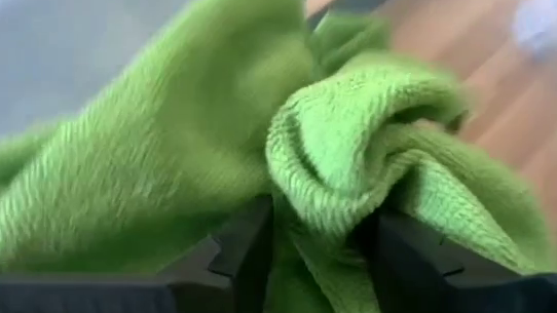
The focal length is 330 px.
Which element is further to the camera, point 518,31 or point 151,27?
point 518,31

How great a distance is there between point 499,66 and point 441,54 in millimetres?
57

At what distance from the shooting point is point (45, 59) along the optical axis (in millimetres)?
217

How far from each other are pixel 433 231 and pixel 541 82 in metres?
0.295

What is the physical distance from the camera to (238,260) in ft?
0.208

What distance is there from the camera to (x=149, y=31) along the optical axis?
23.1 centimetres

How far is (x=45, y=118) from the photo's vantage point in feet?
0.684

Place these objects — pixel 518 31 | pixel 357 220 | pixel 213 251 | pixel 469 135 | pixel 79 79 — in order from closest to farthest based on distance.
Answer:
pixel 213 251 < pixel 357 220 < pixel 79 79 < pixel 469 135 < pixel 518 31

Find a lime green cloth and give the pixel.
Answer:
(371,161)

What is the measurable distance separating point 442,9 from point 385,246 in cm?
27.2

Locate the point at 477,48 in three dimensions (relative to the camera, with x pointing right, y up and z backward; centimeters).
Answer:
(17.1, 9.3, -27.7)

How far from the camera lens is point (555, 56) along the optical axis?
0.956 ft

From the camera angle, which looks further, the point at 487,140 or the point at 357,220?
the point at 487,140

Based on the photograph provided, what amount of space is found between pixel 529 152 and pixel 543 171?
0.062 ft

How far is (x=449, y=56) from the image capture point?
26.9 centimetres

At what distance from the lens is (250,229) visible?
7.7 cm

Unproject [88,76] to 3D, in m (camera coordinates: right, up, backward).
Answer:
(-0.123, 0.052, -0.218)

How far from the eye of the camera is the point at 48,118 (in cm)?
20.9
